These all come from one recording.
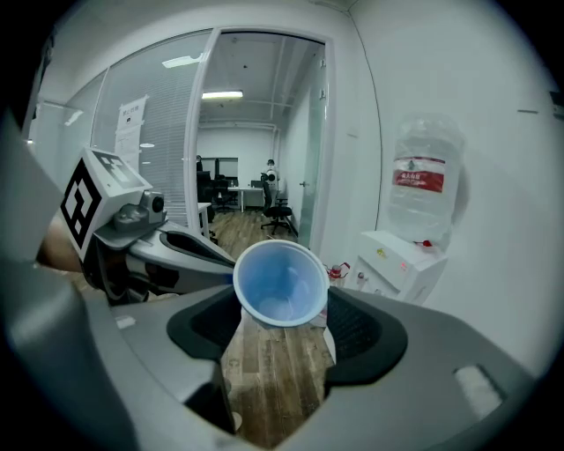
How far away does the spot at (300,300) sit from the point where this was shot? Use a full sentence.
Looking through the camera, the spot at (300,300) is about 10.0 cm away.
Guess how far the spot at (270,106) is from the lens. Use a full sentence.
Judging by eye, the spot at (270,106) is 306.4 cm from the camera.
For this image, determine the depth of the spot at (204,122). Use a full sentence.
In camera coordinates, the spot at (204,122) has a depth of 331.7 cm.
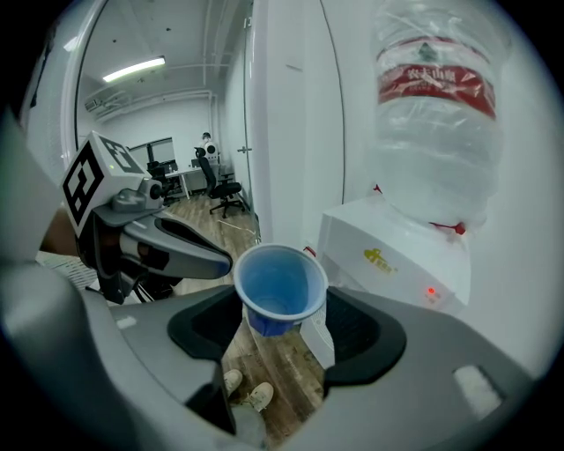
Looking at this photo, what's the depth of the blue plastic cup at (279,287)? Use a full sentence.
From where the picture was taken, the blue plastic cup at (279,287) is about 11.1 cm away.
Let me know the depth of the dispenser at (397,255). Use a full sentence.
From where the picture was taken, the dispenser at (397,255) is about 15.1 cm away.
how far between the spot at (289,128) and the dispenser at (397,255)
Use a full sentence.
The distance separating the spot at (289,128) and the dispenser at (397,255) is roughly 67.1 cm.
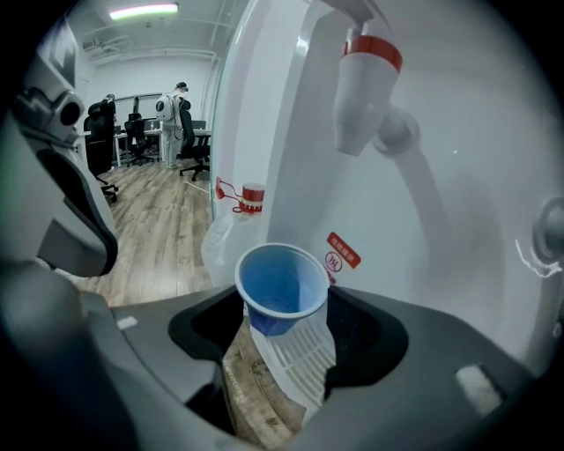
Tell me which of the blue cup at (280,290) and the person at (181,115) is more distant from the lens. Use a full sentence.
Depth comparison of the blue cup at (280,290) and the person at (181,115): the farther is the person.
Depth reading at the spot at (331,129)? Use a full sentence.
The spot at (331,129) lies at roughly 8.9 cm from the camera.
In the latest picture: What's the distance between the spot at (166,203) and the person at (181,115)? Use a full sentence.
The 3D distance between the spot at (166,203) and the person at (181,115) comes to 126.3 cm.
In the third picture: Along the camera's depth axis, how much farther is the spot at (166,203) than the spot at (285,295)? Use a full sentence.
How much farther the spot at (166,203) is than the spot at (285,295) from the camera: 94.5 cm.
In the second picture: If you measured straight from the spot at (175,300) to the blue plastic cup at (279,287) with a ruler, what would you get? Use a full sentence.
The real-world distance between the spot at (175,300) and the blue plastic cup at (279,287) is approximately 8.2 cm.
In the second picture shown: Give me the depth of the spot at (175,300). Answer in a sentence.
The distance from the camera to the spot at (175,300) comes out to 4.7 cm.
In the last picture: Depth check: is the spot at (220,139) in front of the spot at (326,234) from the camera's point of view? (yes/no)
No
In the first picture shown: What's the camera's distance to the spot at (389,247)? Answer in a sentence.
The distance from the camera to the spot at (389,247) comes out to 37.6 cm.
